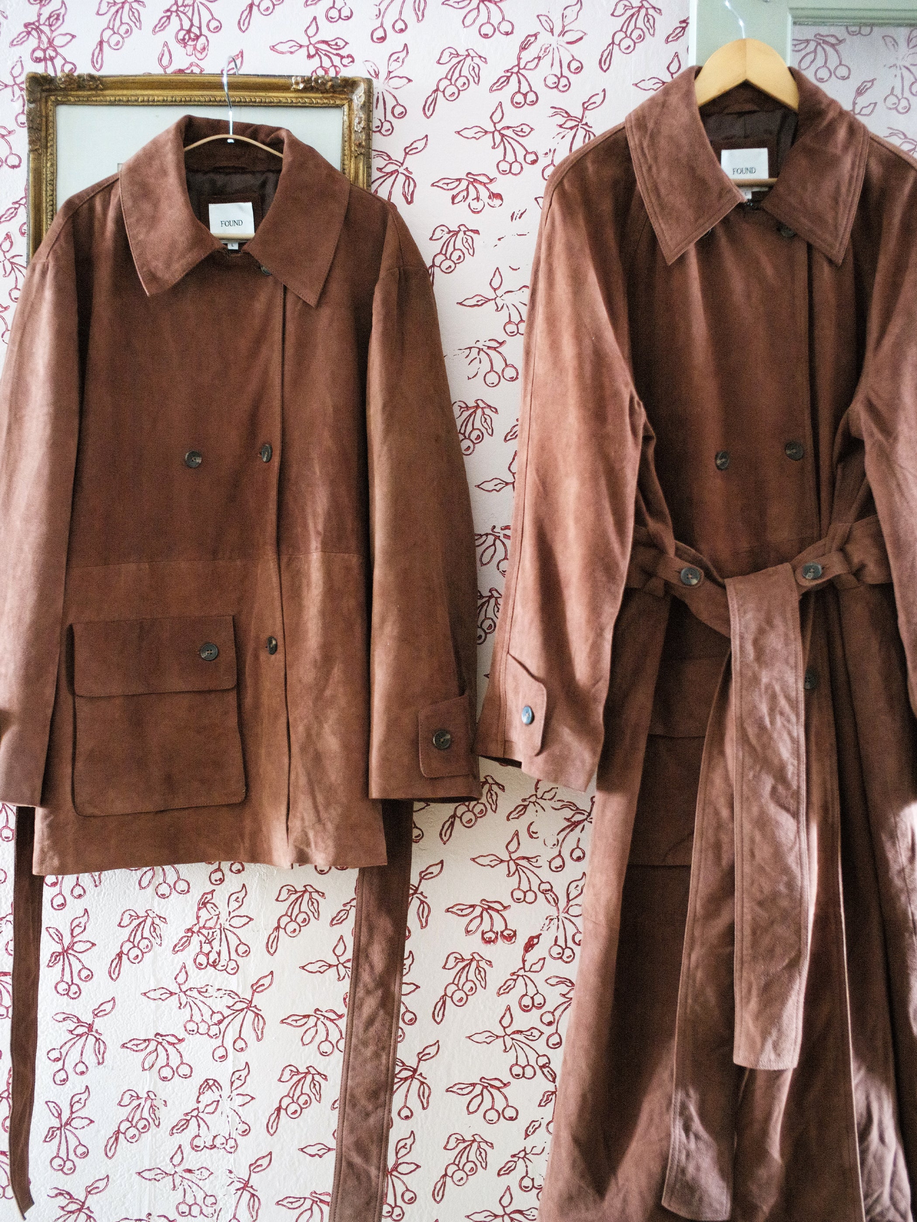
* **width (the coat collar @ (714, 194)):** 0.2 m
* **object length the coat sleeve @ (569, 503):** 0.6 m
